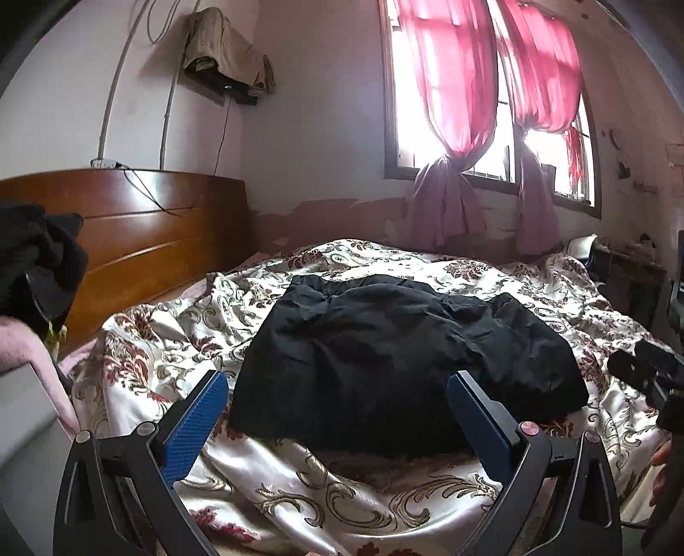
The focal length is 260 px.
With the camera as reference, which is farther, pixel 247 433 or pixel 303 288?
pixel 303 288

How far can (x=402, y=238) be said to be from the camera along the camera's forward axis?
5.151 feet

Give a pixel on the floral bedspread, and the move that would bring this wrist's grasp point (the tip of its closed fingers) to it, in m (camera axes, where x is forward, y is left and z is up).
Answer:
[170,334], offset (0.430, 0.412, -0.057)

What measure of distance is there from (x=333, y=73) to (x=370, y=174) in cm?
80.8

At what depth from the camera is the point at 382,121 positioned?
137.9 cm

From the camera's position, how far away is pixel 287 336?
1.262 ft

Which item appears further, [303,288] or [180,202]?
[180,202]

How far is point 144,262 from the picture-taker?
0.783 meters

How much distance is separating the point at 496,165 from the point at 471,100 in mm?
475

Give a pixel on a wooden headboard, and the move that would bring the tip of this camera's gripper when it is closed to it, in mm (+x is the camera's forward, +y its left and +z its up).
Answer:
(141, 239), offset (627, 713, 247)

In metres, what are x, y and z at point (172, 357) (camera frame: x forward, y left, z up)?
(0.487, 0.358, -0.131)

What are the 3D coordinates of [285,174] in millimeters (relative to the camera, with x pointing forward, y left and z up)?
(1582, 334, 804)

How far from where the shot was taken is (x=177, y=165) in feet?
3.290

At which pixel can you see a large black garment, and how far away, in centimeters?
(397, 355), 34.0 centimeters

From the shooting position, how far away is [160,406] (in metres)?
0.250

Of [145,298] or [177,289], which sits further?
[177,289]

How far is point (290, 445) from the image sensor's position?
0.274 m

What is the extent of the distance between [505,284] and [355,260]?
0.666m

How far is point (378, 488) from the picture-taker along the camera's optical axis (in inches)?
9.40

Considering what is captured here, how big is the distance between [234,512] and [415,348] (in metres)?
0.299
